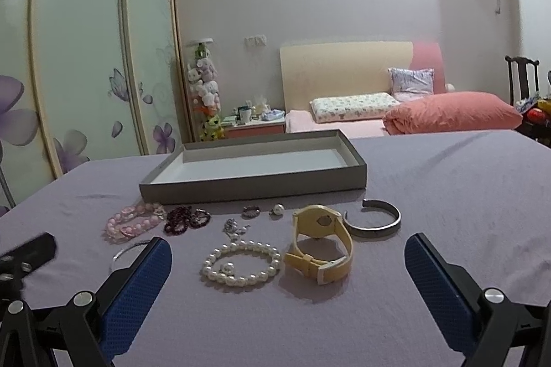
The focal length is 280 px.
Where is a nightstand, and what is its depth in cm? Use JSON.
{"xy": [257, 127], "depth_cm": 212.8}
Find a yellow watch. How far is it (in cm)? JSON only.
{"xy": [318, 222], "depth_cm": 26.6}
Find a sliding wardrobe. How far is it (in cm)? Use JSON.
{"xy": [54, 65], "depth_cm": 84.3}
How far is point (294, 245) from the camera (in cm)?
23.3
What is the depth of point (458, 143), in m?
0.496
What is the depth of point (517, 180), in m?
0.321
